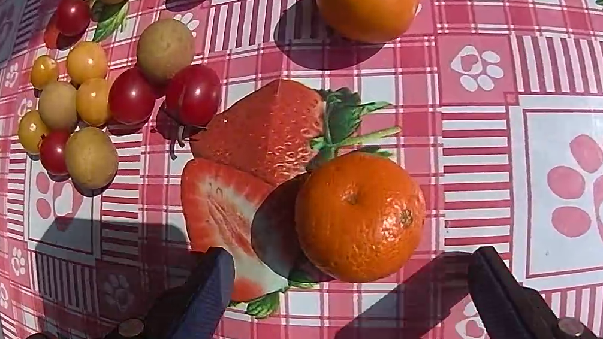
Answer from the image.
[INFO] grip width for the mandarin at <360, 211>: 3.7 cm
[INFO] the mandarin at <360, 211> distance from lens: 9.9 cm
